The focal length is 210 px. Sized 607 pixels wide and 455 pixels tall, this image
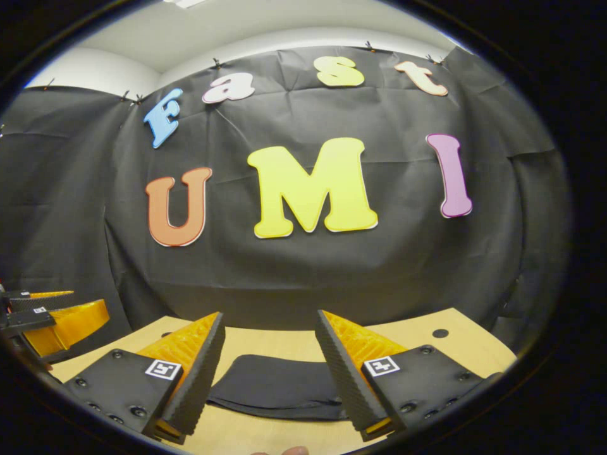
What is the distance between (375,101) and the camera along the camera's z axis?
550mm

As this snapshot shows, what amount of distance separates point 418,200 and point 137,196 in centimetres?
97.0

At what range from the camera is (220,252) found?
0.598 m

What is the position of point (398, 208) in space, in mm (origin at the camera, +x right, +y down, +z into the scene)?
(292, -66, 575)

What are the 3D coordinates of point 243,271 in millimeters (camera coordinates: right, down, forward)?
(-186, 157, 606)

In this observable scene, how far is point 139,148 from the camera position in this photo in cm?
56.5

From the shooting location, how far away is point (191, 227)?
1.919 ft

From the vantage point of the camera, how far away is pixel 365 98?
55.1 centimetres

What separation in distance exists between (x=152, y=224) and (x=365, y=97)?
88.9cm

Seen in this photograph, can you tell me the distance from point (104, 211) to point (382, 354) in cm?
94.6

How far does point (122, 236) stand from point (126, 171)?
300 millimetres

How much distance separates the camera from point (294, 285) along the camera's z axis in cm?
60.9

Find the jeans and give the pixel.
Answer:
[272,385]

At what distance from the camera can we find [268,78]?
572 millimetres

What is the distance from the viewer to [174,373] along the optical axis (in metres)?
0.052
